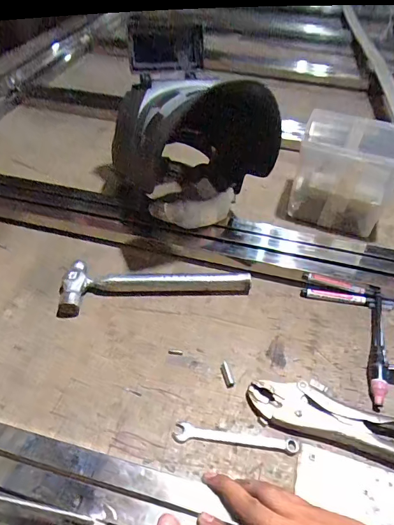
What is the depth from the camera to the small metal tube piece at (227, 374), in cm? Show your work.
Edges: (222, 362), (232, 387)
Physical span across the line of sight ≈ 3.5 cm
Span in pixels = √((232 - 222)² + (387 - 362)²) = 27 px
Focal length ≈ 380 px
Depth = focal length · physical span / span in pixels = 380 · 3.5 / 27 = 49.3 cm
